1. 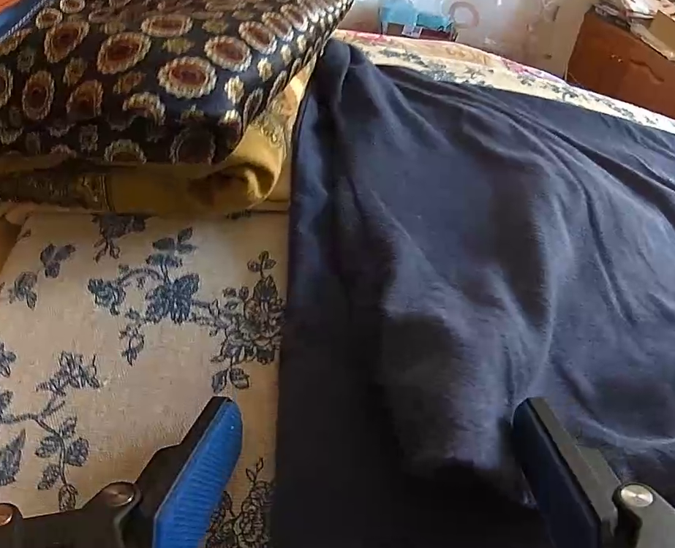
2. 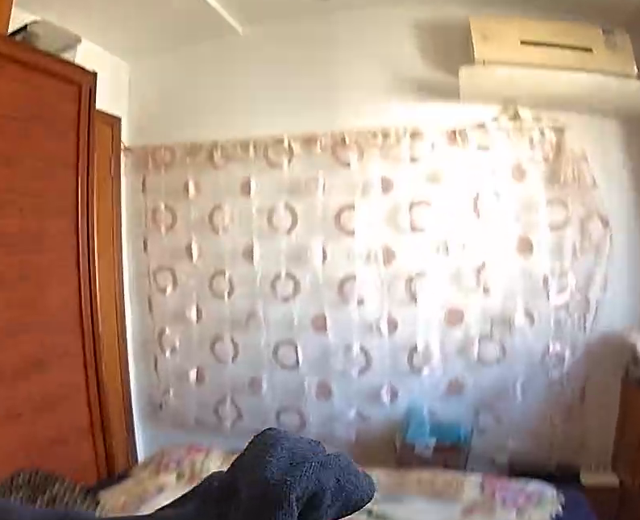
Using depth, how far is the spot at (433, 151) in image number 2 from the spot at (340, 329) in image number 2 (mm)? 941
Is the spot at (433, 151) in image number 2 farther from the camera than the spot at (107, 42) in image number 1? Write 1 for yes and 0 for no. 1
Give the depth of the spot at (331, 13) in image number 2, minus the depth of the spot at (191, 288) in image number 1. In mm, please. 2352
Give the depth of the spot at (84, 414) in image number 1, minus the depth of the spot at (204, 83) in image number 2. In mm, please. -2444
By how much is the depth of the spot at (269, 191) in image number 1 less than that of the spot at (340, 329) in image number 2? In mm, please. 2130
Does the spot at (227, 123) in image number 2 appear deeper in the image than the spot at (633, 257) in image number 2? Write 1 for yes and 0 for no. 1
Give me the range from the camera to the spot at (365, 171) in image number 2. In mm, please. 2334
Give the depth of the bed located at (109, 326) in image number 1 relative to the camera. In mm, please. 139
